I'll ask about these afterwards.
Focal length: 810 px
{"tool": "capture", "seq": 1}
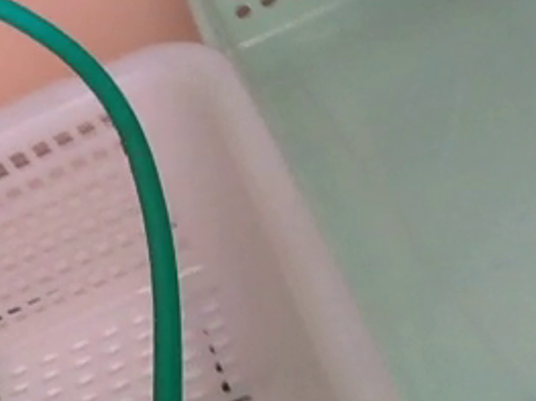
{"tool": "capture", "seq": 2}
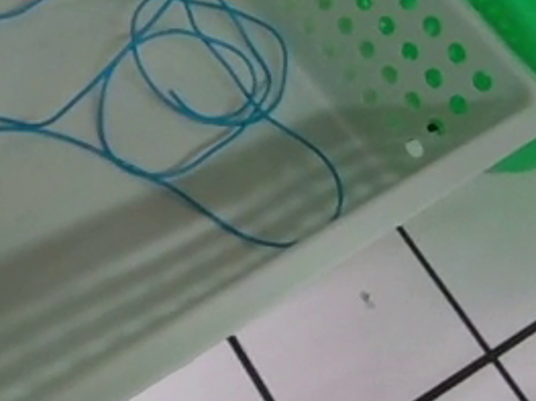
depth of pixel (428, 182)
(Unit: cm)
Pixel (428, 182) sits about 26.5 cm away.
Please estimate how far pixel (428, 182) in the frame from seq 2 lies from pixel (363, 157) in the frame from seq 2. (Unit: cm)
That's roughly 10.3 cm.
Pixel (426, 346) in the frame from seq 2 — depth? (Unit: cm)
The camera is 33.4 cm from pixel (426, 346) in the frame from seq 2.
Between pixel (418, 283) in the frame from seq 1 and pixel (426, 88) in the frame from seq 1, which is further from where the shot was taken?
That's pixel (426, 88) in the frame from seq 1.
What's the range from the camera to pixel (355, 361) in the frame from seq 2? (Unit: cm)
31.7 cm or so.
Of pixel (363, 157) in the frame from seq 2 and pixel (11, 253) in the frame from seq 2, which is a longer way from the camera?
I'd go with pixel (363, 157) in the frame from seq 2.
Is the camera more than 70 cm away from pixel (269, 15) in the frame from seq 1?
no
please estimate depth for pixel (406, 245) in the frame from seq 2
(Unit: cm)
Approximately 35.7 cm.
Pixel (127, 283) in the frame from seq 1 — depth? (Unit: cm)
Close to 36.8 cm.
